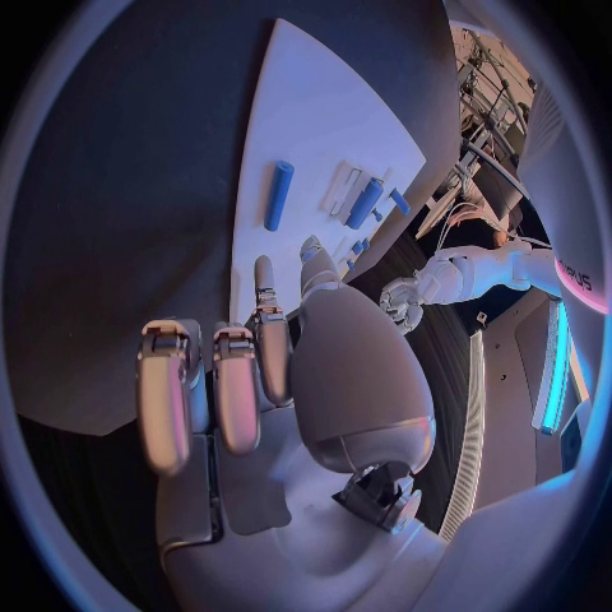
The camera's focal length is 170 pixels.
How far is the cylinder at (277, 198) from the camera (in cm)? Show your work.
Actual size ≈ 5.0 cm
Opposite edges: (270, 231), (285, 163)
Size in the image = √((285 - 270)² + (231 - 163)²) = 70 px
Distance = focal length × actual size / size in the image = 170 × 5.0 / 70 = 12.1 cm
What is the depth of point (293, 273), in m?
0.282
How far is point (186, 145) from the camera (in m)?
0.069
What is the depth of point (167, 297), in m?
0.136
